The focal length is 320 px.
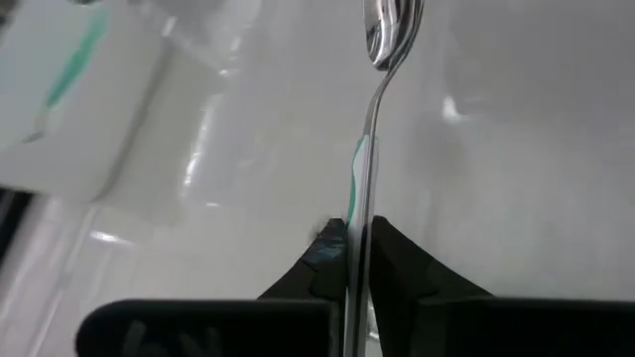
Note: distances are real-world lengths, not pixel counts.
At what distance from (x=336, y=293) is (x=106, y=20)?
0.313m

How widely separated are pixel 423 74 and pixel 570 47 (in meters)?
0.063

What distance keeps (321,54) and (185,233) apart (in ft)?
0.487

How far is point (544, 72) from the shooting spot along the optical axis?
142 millimetres

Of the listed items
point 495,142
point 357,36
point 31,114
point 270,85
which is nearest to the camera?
point 495,142

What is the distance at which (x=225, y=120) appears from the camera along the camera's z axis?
9.14 inches

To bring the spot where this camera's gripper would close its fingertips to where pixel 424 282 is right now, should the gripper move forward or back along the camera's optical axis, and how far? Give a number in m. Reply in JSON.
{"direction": "back", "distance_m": 0.045}

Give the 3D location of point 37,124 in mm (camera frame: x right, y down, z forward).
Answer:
(-291, -58, 327)

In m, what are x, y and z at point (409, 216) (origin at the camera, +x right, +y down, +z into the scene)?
(0.041, 0.016, 0.148)

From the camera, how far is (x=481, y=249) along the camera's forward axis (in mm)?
130

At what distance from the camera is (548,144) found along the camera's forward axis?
5.19 inches

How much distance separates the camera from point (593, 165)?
0.401 ft

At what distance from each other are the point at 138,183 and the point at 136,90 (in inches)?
3.86

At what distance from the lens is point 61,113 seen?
9.59 inches

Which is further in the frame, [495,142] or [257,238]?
[257,238]

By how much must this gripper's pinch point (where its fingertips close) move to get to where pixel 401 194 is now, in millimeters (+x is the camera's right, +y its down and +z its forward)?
(28, -13, 43)

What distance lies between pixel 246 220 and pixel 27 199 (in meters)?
0.309

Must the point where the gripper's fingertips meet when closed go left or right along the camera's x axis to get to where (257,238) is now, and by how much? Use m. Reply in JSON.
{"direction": "left", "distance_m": 0.046}

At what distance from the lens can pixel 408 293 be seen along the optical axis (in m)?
0.060

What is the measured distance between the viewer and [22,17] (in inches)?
12.34

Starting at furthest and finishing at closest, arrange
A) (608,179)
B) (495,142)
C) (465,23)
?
1. (465,23)
2. (495,142)
3. (608,179)

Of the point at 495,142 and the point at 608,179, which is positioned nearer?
the point at 608,179

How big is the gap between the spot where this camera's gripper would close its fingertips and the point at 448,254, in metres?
0.052

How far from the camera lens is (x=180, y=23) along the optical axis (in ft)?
1.051

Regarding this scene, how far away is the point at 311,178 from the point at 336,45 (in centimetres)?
9.3

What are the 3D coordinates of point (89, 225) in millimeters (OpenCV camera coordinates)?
(-193, 37, 266)

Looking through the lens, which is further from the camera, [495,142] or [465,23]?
[465,23]
